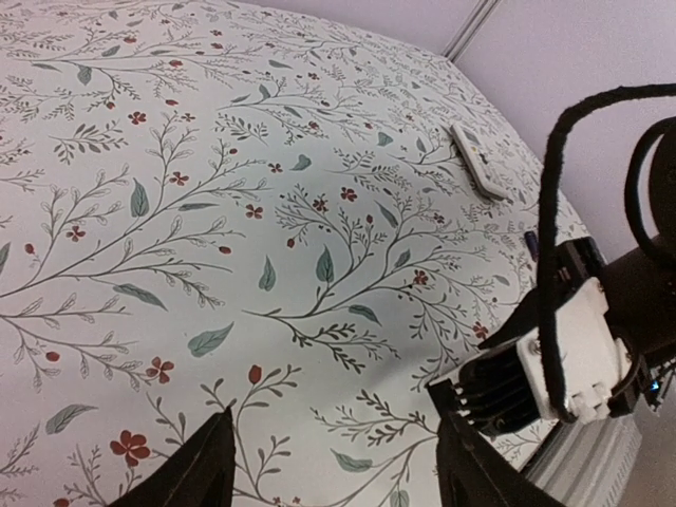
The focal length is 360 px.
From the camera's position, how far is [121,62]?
289 mm

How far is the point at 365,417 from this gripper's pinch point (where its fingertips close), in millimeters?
128

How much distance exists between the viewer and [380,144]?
0.389 metres

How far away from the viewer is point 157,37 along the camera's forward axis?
0.337 meters

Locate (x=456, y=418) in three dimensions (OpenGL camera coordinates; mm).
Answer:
(33, -46, -86)

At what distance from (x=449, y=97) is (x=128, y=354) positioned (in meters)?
0.630

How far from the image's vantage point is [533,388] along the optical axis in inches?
4.56

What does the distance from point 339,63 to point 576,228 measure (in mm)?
491

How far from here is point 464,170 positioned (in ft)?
1.470

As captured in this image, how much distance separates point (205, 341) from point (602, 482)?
410 mm

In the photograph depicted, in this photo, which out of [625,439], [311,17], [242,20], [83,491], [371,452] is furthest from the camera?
[311,17]

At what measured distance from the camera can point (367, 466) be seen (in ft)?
0.621

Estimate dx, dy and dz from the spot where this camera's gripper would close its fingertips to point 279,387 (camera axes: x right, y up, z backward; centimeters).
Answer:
(-3.3, -2.8, -10.3)

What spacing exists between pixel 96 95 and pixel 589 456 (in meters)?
0.593

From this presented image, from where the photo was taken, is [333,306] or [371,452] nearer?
[371,452]

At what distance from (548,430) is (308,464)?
23.4 centimetres

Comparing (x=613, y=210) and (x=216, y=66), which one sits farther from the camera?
(x=613, y=210)

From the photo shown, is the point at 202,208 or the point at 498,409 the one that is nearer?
the point at 498,409

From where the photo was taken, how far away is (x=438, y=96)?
22.51 inches

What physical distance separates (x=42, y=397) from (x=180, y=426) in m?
0.077

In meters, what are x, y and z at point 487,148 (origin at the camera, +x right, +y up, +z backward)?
(0.248, 0.164, -0.538)

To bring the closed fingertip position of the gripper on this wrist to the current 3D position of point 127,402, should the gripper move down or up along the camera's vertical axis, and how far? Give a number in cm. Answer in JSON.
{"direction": "down", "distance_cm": 2.8}

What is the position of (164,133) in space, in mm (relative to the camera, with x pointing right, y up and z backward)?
(-141, 95, -263)

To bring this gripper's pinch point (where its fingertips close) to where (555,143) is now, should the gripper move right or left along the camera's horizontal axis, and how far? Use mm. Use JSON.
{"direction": "right", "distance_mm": 74}

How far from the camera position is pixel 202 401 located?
17.3cm

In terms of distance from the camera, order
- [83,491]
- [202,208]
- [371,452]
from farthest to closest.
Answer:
1. [202,208]
2. [371,452]
3. [83,491]

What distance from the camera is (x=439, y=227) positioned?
0.350 m
